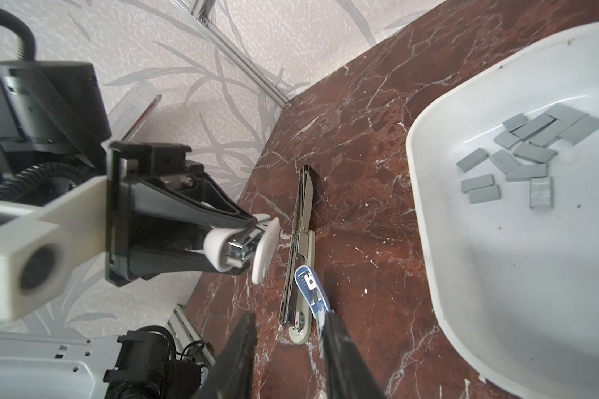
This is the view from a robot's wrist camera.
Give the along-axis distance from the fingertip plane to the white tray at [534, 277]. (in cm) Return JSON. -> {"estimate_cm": 7.3}
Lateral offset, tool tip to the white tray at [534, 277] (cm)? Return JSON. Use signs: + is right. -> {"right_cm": 19.2}
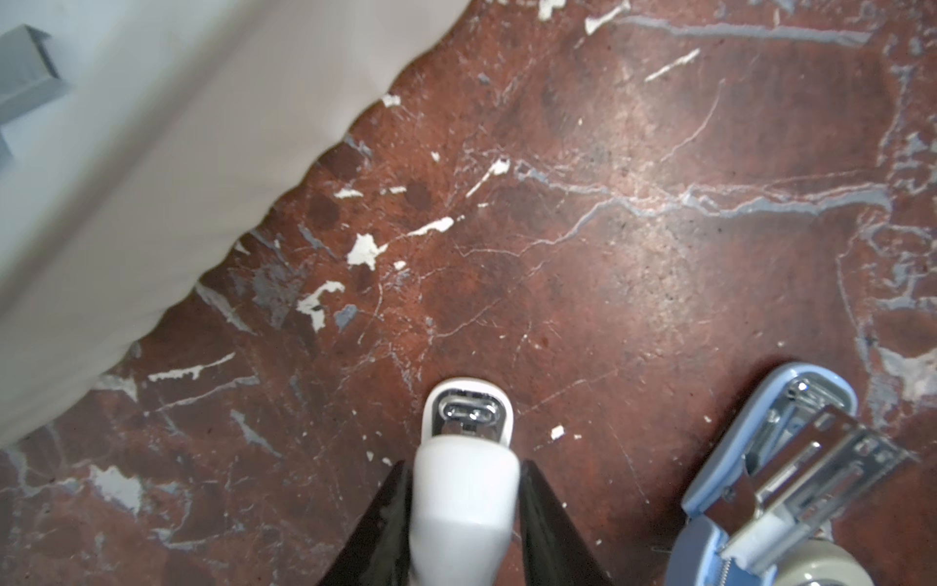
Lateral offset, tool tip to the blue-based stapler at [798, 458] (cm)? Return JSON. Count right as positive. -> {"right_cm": 9.3}
